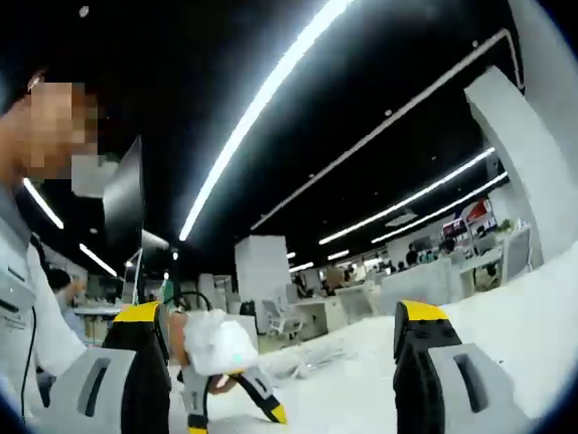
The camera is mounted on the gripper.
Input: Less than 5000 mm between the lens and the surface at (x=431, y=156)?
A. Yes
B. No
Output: A
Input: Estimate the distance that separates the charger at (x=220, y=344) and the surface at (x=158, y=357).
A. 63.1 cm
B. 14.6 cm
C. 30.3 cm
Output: B
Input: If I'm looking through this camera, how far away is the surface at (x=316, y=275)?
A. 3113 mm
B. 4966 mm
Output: B
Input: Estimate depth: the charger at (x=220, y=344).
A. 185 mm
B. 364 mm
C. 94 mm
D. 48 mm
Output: A
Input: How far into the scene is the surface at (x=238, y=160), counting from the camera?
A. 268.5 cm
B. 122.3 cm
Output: A
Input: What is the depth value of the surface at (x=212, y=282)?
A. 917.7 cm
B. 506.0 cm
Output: B
